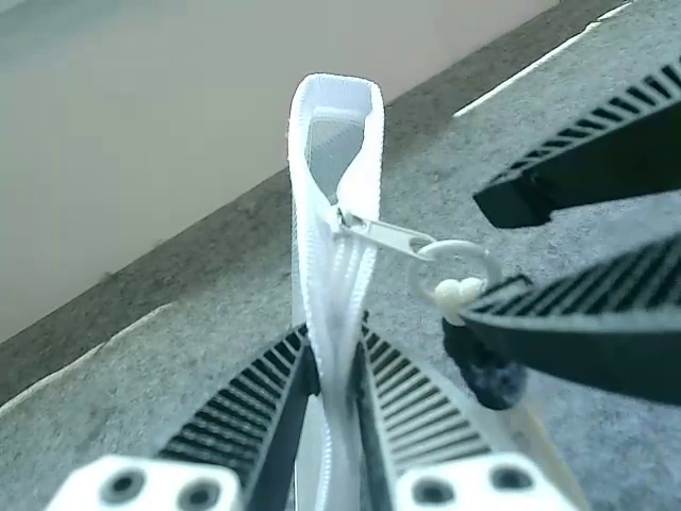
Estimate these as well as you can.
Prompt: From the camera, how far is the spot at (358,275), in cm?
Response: 11.6

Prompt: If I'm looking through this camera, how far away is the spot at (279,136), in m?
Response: 0.510

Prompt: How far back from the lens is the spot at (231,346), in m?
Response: 0.366

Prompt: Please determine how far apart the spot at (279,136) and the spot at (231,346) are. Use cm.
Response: 24.3

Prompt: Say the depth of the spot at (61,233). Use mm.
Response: 441

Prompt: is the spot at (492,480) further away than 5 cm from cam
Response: yep

